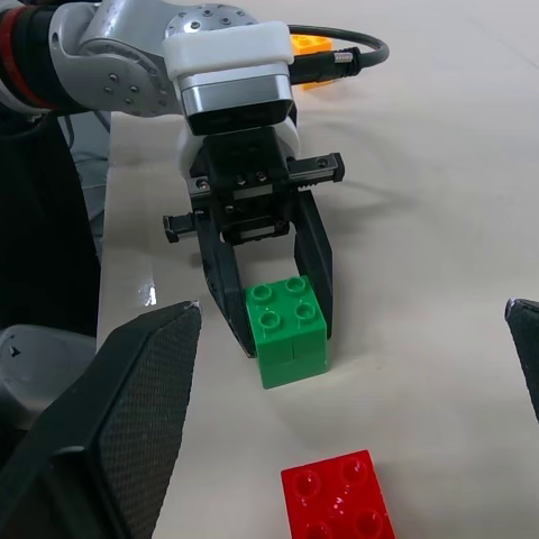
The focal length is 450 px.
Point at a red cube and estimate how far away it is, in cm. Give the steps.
Pixel: (336, 500)
Edges: (287, 517), (382, 493)
Size in the image = √((382 - 287)² + (517 - 493)²) = 98 px
True size ≈ 3.0 cm
Depth = focal length · true size / size in the image = 450 · 3.0 / 98 = 13.8 cm
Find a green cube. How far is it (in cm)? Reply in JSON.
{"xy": [285, 328], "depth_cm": 17.9}
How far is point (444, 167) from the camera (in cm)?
30.5
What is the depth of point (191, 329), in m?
0.09
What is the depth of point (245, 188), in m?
0.20
